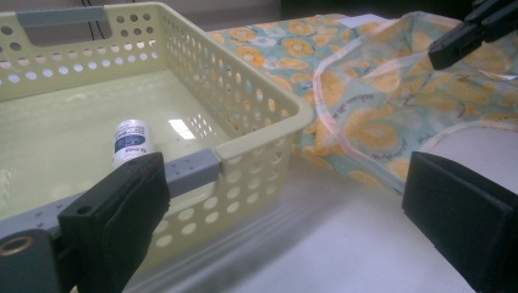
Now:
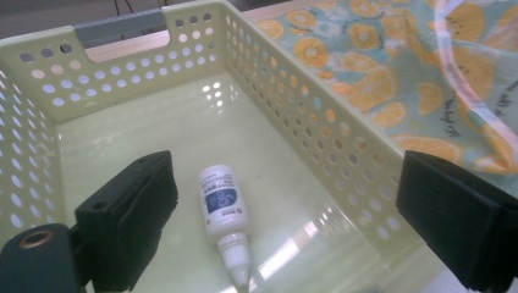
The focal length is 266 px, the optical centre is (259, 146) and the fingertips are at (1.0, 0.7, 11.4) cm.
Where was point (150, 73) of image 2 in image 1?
[93, 64]
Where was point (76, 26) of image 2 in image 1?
[18, 11]
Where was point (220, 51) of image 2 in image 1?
[161, 50]
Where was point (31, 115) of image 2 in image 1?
out of view
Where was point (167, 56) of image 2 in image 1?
[110, 49]
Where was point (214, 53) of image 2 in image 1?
[155, 51]
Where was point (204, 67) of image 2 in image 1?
[147, 63]
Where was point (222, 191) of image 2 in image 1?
[131, 136]
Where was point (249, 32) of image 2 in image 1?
[185, 29]
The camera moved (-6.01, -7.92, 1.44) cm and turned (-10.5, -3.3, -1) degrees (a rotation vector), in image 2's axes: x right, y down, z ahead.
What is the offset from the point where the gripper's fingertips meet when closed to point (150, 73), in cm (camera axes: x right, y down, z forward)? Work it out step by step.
In image 1: (93, 64)
Lens distortion: small
With the camera's turn undone = (93, 64) rotated by (10.5, 3.3, 1) degrees = (104, 8)
Parallax in y = 8 - 73 = -65 px
Pixels from centre = 8 - 146 = -138 px
Depth = (focal length * move down - pixels from centre * move ahead) / parallax = (266 * (-7.92) - (-138) * 1.44) / (-65) = (-2106.72 - (-198.72)) / (-65) = -1908 / (-65) = 29.4 cm
Right of the camera = (x - centre x) * depth / focal length = (150 - 259) * 29.4 / 266 = -12.0 cm
Down from the camera = (y - centre y) * depth / focal length = (73 - 146) * 29.4 / 266 = -8.1 cm
From the fingertips = (right, down, depth) - fingertips = (-12.0, -8.1, 29.4) - (1.0, 0.7, 11.4) = (-13.0, -8.8, 18.0) cm
If I closed now, would that point be between the fingertips? no
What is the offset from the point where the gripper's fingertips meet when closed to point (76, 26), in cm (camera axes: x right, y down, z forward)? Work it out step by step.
In image 1: (18, 11)
Lens distortion: small
With the camera's turn undone = (18, 11) rotated by (10.5, 3.3, 1) degrees = (21, -53)
Parallax in y = -53 - 26 = -79 px
Pixels from centre = -53 - 146 = -199 px
Depth = (focal length * move down - pixels from centre * move ahead) / parallax = (266 * (-7.92) - (-199) * 1.44) / (-79) = (-2106.72 - (-286.56)) / (-79) = -1820.16 / (-79) = 23.0 cm
Right of the camera: about -16.0 cm
Down from the camera: about -10.6 cm
From the fingertips = (right, down, depth) - fingertips = (-16.0, -10.6, 23.0) - (1.0, 0.7, 11.4) = (-17.0, -11.3, 11.6) cm
If I closed now, would that point be between the fingertips? no
